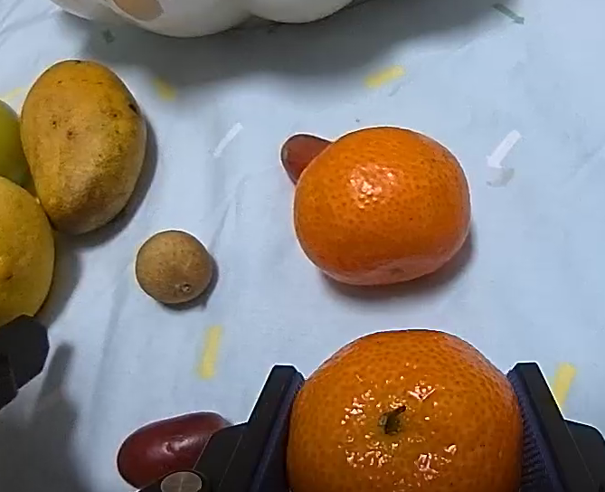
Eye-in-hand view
[INFO] the spot at pixel (352, 444) observed depth: 0.088 m.
[INFO] the spot at pixel (146, 104) range from camera: 0.218 m.
[INFO] depth of the spot at pixel (548, 158): 0.159 m.
[INFO] measured depth of the spot at pixel (221, 144): 0.196 m.
[INFO] measured depth of the spot at pixel (280, 387): 0.106 m.
